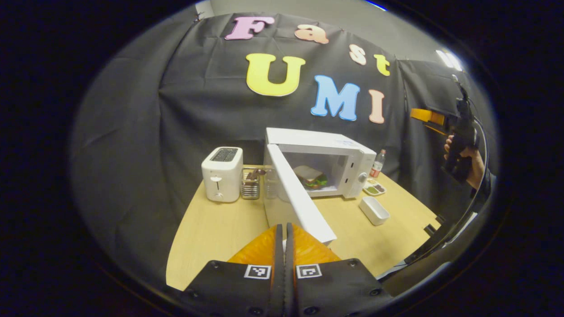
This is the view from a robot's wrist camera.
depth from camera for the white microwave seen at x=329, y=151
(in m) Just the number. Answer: 0.497
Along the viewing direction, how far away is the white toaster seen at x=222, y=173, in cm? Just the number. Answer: 45.2
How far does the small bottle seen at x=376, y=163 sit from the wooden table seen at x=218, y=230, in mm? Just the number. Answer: 893
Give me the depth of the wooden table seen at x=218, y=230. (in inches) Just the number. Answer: 14.4
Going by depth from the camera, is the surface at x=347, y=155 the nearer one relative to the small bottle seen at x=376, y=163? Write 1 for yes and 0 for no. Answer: 1
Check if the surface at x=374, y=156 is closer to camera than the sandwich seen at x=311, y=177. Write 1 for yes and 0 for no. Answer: 1
